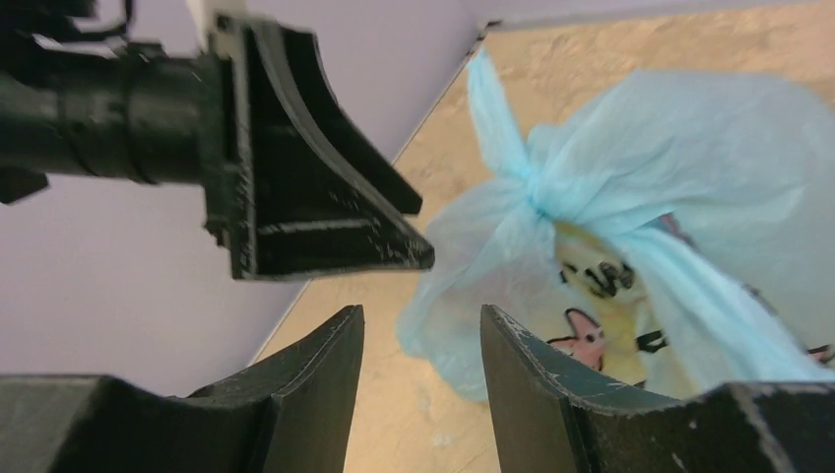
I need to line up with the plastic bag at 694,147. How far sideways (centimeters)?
13.1 centimetres right to line up with the plastic bag at 694,147.

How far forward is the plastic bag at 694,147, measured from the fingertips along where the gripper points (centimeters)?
9.0 centimetres along the approach axis.

